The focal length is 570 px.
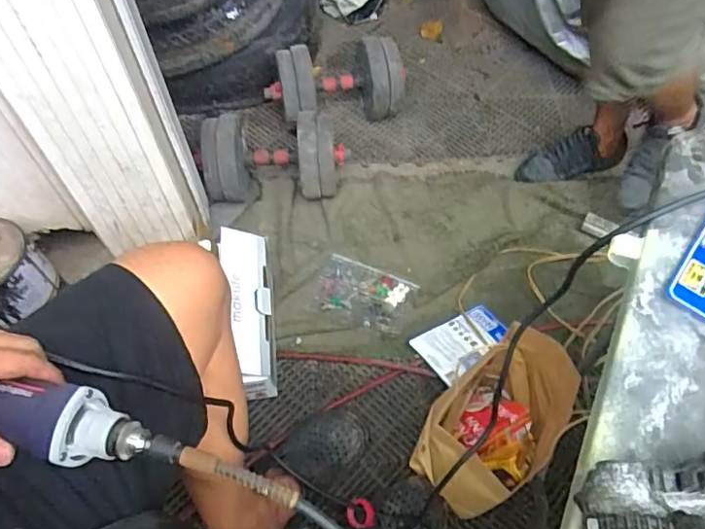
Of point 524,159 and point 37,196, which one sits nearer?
point 37,196

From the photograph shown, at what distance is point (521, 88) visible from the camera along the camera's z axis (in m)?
1.490

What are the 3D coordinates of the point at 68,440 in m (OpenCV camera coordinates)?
(-0.214, 0.134, 0.426)

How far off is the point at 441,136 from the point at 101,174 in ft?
2.718

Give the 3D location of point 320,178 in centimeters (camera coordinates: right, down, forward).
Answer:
(-6.9, -18.6, 124.5)

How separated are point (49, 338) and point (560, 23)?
1267mm

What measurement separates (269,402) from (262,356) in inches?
4.41

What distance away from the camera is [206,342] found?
2.099ft

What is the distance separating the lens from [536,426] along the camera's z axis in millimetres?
924

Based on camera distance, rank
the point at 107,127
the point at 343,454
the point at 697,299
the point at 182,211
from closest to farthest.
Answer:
1. the point at 697,299
2. the point at 107,127
3. the point at 343,454
4. the point at 182,211

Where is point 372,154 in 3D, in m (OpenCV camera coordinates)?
(0.051, -0.270, 1.411)

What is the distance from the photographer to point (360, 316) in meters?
1.148

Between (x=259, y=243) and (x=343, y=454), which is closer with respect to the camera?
(x=343, y=454)

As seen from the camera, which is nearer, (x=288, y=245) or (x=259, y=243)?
(x=259, y=243)

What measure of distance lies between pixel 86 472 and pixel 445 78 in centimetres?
135.3

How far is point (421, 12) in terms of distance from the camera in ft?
5.746

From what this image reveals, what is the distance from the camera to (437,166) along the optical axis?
1409mm

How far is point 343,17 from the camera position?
5.598 ft

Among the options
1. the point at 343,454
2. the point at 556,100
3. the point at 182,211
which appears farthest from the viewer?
the point at 556,100

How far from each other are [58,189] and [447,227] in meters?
0.791

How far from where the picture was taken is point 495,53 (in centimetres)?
157.8

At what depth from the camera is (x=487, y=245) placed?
1.240 m

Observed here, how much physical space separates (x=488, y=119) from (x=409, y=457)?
35.04 inches
